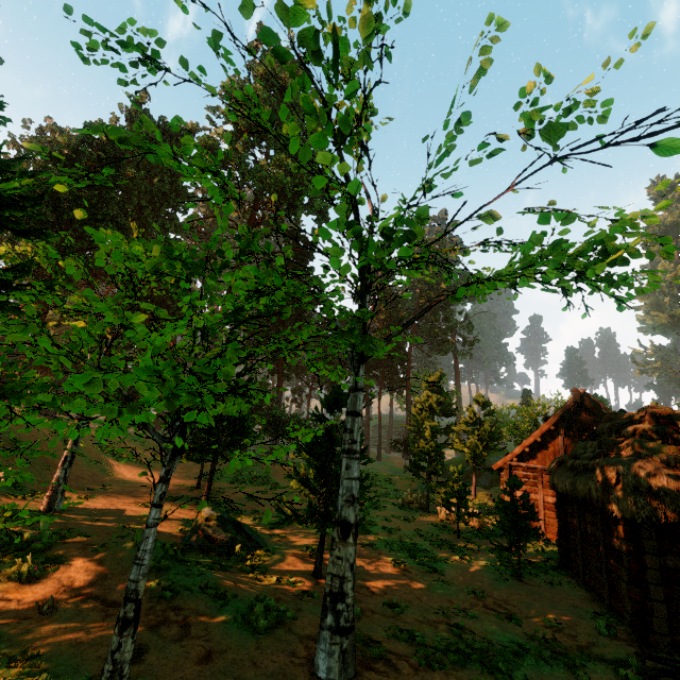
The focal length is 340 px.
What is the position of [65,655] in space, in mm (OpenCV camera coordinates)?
(-4702, 5393, 5820)

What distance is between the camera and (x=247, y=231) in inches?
282

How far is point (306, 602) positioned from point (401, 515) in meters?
14.0

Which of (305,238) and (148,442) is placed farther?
(305,238)

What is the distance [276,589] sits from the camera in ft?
32.1

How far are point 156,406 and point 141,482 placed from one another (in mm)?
23253

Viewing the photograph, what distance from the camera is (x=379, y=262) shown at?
23.7 feet

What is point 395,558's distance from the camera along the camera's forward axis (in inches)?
538

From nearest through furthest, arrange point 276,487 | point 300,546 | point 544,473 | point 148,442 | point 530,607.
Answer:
point 530,607 < point 300,546 < point 544,473 < point 276,487 < point 148,442

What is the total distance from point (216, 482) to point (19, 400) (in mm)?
24543

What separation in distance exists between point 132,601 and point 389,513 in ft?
64.4

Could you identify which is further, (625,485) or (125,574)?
(625,485)

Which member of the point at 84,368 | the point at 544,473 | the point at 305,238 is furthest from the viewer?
the point at 305,238

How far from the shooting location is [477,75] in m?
6.30

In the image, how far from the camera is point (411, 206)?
320 inches

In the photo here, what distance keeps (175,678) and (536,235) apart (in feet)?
35.2

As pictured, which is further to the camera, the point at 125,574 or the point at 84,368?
the point at 125,574

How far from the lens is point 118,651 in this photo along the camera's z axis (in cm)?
471

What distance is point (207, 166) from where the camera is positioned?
6.23m

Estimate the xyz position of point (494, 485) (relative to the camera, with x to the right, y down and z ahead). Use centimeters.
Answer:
(1967, 1845, 4325)

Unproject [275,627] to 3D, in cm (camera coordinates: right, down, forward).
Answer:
(-142, 633, 748)

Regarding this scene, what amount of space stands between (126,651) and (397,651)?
5566mm

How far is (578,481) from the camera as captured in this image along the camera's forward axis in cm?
1200
